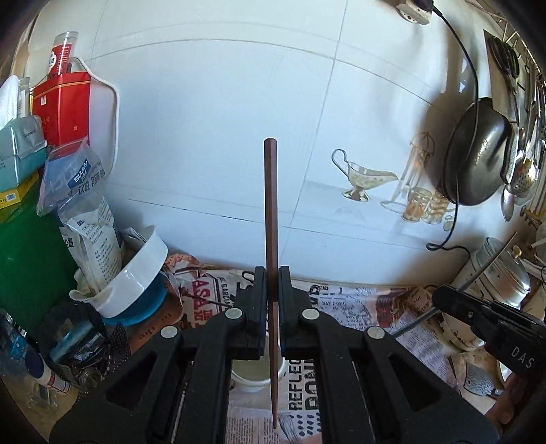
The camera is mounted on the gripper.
At what distance from the camera does the surface at column 179, row 158 appear?
~12.1 inches
From the camera, how far is the surface at column 115, row 137?
~10.8 inches
Can you tell how far the surface at column 418, row 149 is from the camera?
~11.4 inches
how far away is the surface at column 110, row 142 from the camera in this shot
~11.0 inches
